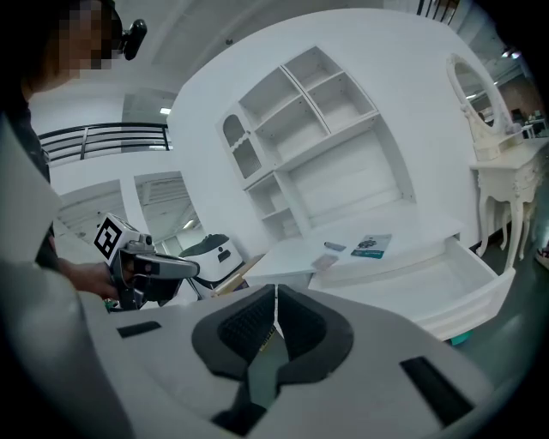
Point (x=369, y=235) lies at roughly 488 millimetres from the camera.
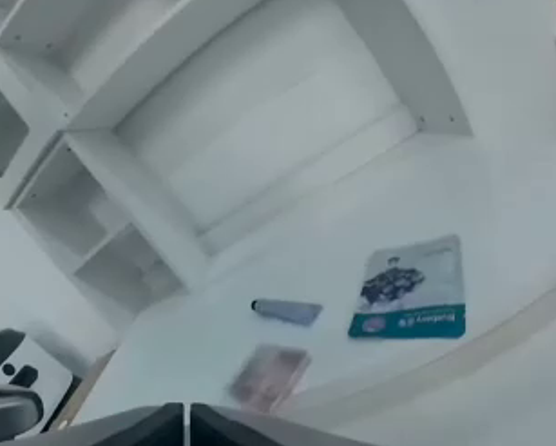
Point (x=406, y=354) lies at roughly 244 millimetres from the camera.
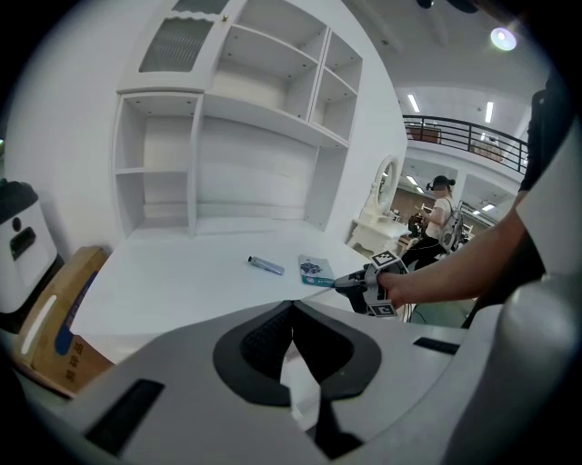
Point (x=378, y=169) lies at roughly 1319 millimetres from the camera.
